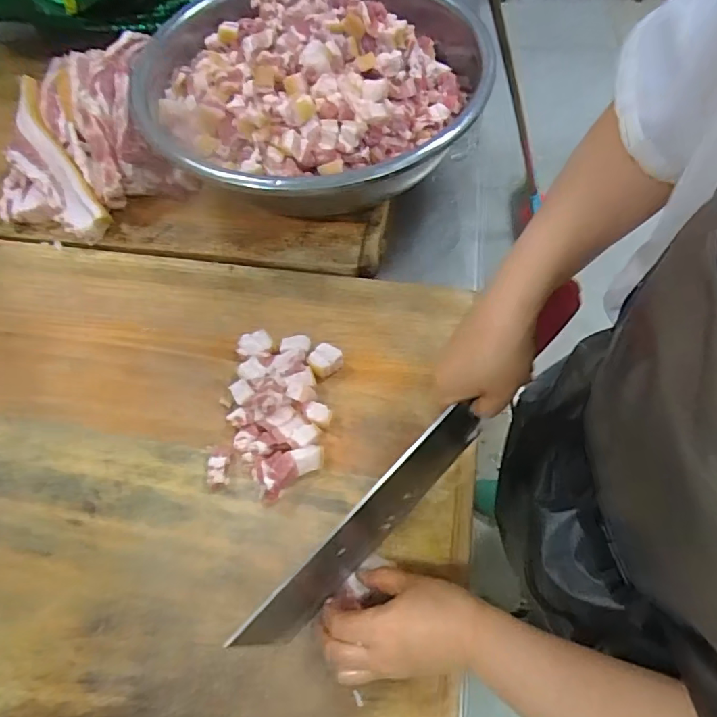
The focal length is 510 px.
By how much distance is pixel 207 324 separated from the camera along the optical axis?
0.572m

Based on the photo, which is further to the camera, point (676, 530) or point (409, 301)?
point (409, 301)

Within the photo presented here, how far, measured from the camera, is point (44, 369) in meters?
0.567

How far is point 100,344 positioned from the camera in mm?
574

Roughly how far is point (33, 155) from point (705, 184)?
2.312ft

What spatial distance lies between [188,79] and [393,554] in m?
0.547

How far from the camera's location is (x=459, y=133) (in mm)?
503

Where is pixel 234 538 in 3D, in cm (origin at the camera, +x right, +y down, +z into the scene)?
(-10.7, 15.6, 47.8)

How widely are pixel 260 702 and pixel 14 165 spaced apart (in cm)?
64.6

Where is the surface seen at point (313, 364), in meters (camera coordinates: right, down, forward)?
(-0.043, 0.004, 0.519)

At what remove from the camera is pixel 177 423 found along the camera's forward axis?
0.524 m

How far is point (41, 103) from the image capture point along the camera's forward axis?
65.6 centimetres

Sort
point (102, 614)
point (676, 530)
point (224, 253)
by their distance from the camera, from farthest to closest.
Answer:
1. point (224, 253)
2. point (102, 614)
3. point (676, 530)

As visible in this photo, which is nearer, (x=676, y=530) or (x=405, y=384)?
(x=676, y=530)

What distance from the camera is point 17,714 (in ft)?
1.451

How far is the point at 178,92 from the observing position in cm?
58.6

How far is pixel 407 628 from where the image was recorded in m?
0.371

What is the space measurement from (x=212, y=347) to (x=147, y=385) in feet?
0.239

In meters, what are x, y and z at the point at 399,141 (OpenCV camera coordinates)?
(0.047, -0.247, 0.552)

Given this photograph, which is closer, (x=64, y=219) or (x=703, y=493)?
(x=703, y=493)

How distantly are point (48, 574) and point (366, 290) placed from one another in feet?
1.262

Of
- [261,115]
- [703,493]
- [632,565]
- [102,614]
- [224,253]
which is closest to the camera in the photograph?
[703,493]

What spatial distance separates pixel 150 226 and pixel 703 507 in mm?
631
